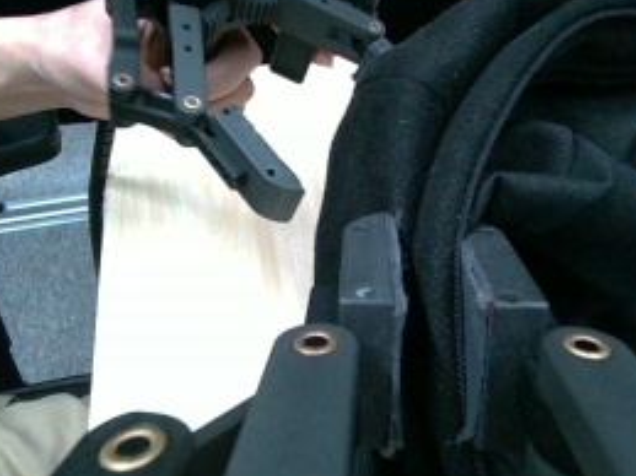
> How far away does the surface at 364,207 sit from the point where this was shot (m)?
0.104 m
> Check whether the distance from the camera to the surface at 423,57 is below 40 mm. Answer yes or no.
No
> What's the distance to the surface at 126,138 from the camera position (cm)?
42.3 cm
